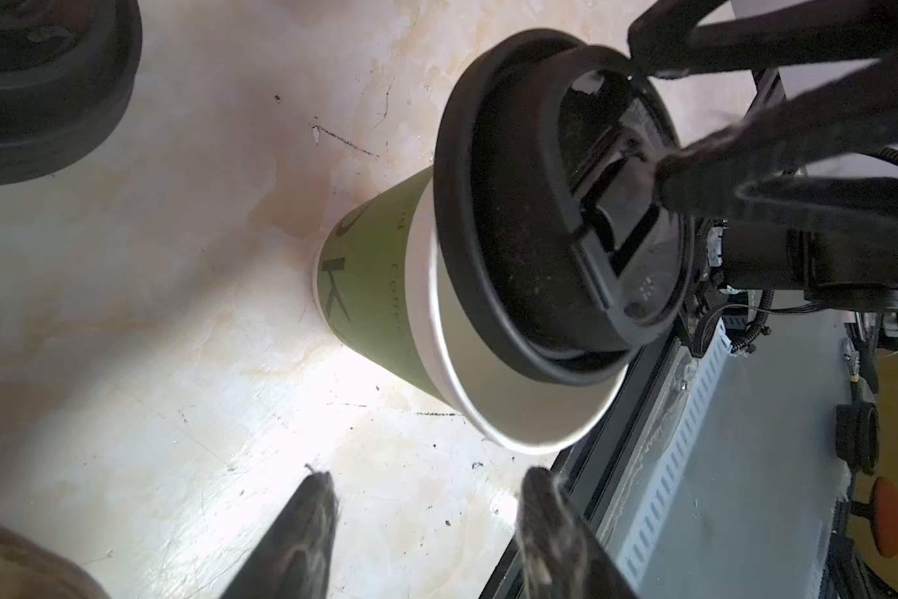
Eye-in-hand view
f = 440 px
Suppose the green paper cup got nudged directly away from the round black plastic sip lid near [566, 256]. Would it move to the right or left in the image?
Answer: left
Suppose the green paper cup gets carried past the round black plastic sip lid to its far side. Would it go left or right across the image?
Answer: right
